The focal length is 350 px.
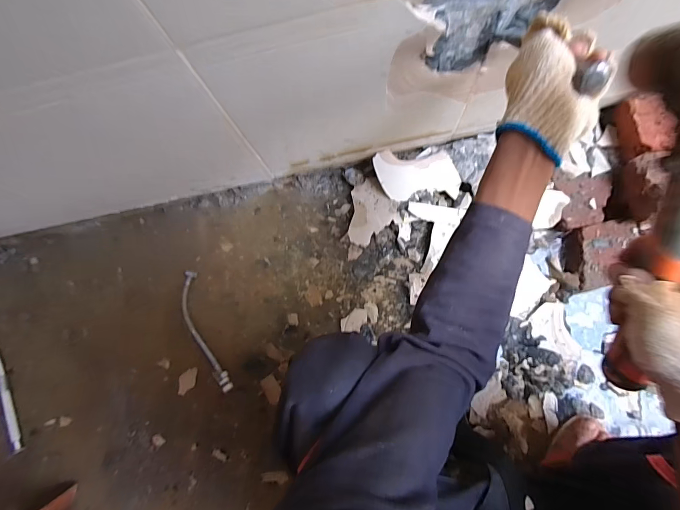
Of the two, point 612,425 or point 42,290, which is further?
point 42,290

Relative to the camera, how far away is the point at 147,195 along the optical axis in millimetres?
620

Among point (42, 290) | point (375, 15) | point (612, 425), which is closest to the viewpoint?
point (375, 15)

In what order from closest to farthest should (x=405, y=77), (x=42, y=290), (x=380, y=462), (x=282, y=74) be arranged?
(x=380, y=462), (x=282, y=74), (x=405, y=77), (x=42, y=290)

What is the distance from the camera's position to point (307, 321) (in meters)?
0.649

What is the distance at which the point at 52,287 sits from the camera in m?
0.677

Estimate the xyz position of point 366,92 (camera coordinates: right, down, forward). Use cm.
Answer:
(3.4, -20.8, 44.2)

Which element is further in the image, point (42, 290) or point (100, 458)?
point (42, 290)

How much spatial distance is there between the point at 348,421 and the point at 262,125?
15.20 inches

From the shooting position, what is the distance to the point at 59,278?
682mm

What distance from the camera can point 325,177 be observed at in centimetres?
67.9

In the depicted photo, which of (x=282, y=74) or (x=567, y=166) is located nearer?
(x=282, y=74)

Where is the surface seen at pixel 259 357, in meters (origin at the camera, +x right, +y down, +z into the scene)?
(-0.148, 0.188, 0.637)

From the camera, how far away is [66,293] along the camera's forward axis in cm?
67.3

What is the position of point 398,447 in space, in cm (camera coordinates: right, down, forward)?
(4.0, 13.1, 23.5)

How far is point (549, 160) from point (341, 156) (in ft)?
1.230

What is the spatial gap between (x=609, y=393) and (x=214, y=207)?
776mm

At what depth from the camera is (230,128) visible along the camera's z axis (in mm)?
457

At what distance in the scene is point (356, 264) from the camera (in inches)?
25.94

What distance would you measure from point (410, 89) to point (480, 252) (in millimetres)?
266

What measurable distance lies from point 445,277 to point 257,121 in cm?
32.1

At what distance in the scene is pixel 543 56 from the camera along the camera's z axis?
283 millimetres

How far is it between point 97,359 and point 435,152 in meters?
0.724
